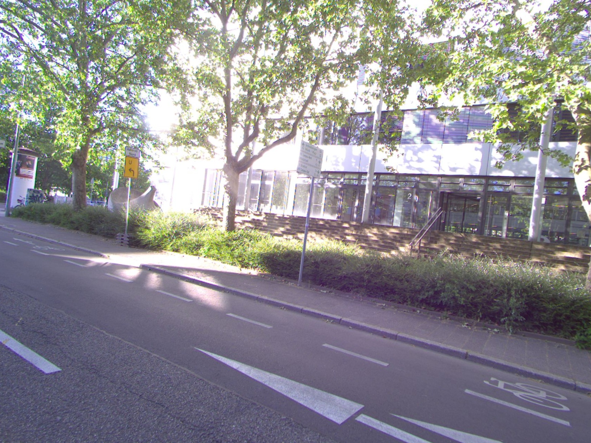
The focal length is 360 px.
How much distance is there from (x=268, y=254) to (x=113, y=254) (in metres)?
5.03

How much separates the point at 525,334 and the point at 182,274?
309 inches

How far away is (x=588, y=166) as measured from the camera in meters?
7.45

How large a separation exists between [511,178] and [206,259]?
1584 centimetres

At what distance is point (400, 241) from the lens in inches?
621

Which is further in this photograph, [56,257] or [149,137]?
[149,137]

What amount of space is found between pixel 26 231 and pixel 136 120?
7687 mm

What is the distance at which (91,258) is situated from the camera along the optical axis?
35.6 ft

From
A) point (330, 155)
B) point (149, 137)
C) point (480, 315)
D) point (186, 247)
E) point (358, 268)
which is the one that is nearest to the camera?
point (480, 315)

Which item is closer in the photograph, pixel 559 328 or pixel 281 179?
pixel 559 328

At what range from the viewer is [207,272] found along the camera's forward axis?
33.3ft

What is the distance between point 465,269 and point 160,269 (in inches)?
305

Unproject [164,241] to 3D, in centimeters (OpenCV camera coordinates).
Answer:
(-453, 69, 1297)

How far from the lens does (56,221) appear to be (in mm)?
17725

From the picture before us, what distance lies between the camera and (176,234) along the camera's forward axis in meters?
13.0

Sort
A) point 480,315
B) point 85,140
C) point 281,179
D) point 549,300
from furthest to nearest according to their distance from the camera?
point 281,179
point 85,140
point 480,315
point 549,300

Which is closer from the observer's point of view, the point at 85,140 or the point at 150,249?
the point at 150,249

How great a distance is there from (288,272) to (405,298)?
324 centimetres

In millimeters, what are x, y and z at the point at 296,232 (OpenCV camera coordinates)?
(92, 549, 18578)

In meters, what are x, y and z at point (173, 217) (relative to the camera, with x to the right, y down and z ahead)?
(-4.40, -0.11, 13.43)

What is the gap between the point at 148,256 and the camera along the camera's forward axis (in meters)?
11.8

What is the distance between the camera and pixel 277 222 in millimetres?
20205

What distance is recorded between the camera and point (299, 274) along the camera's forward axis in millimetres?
9825
